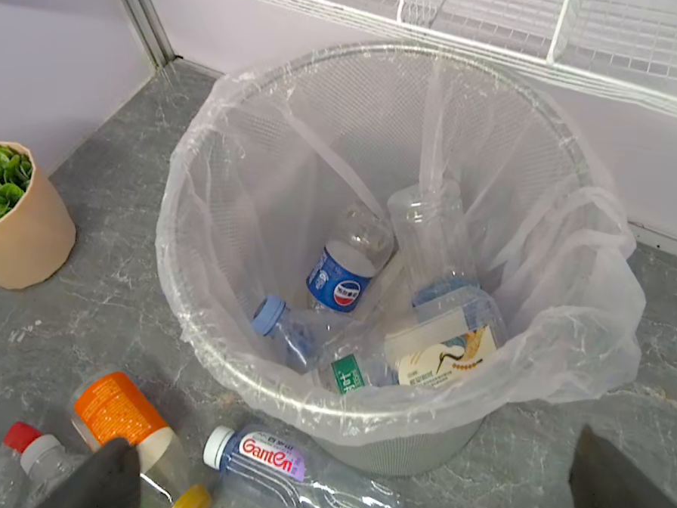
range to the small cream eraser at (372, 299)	Not in view.
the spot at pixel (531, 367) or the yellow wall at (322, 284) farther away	Not in this picture.
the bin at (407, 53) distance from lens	371 millimeters.
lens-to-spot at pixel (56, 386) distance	587 millimeters.
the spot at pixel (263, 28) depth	686 millimeters.
